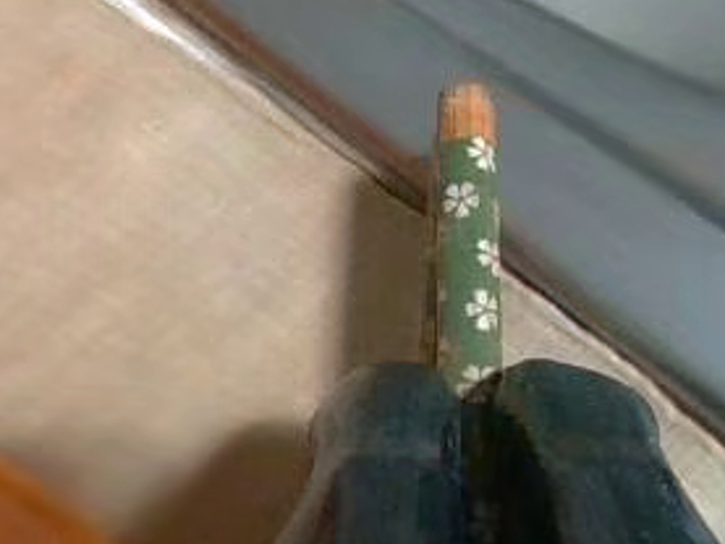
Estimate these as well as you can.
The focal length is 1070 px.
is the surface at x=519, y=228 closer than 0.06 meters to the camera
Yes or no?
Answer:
no
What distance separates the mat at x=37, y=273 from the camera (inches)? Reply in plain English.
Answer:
The distance between the lens and the mat at x=37, y=273 is 6.3 inches.
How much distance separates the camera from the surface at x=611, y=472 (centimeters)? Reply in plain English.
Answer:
The distance between the lens and the surface at x=611, y=472 is 7.6 centimeters.
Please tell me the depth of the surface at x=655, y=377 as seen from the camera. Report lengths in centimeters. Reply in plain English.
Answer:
The camera sees the surface at x=655, y=377 at a depth of 11.9 centimeters.
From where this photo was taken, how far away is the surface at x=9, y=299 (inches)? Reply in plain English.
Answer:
The surface at x=9, y=299 appears at a camera distance of 6.3 inches.
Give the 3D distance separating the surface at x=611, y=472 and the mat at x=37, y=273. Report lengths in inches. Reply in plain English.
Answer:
Taking depth into account, the surface at x=611, y=472 and the mat at x=37, y=273 are 4.3 inches apart.
